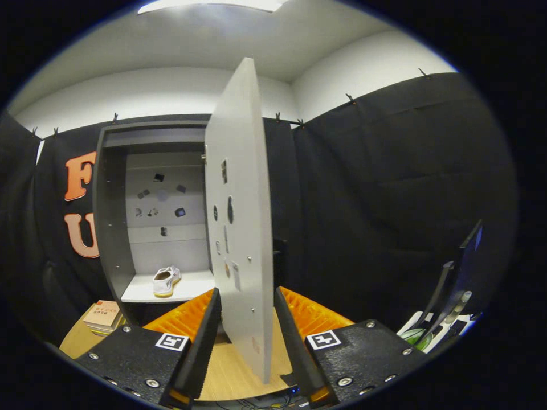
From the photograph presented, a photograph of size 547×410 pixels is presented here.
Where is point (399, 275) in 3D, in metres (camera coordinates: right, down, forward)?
(0.606, 0.362, 0.669)

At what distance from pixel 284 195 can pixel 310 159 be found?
1.055ft

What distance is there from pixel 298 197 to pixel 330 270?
569 millimetres

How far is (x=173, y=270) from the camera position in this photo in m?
0.542

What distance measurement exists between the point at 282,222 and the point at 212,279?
636mm

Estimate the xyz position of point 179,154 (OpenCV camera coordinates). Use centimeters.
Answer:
(-42.0, -27.5, 75.0)

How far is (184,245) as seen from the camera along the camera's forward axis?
2.375ft

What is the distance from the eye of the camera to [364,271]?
841mm

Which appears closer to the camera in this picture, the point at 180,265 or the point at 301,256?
the point at 180,265

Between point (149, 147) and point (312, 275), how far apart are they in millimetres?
1218

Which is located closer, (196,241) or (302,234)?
(196,241)

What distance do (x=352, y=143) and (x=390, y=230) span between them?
55.0cm

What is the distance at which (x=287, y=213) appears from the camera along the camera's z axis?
117.6 cm

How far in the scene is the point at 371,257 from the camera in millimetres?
819

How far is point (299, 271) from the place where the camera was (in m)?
1.173

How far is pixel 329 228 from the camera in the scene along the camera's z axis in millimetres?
1078

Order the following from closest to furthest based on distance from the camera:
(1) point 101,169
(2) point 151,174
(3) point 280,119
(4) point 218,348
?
(1) point 101,169
(4) point 218,348
(2) point 151,174
(3) point 280,119

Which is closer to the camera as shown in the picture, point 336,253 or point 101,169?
point 101,169

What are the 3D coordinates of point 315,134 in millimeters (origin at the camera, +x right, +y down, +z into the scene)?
(294, -534, 1146)

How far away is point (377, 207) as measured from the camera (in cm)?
81.0

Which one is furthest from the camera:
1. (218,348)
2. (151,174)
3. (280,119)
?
(280,119)

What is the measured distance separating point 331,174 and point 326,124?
0.374 metres

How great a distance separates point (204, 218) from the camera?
2.559ft
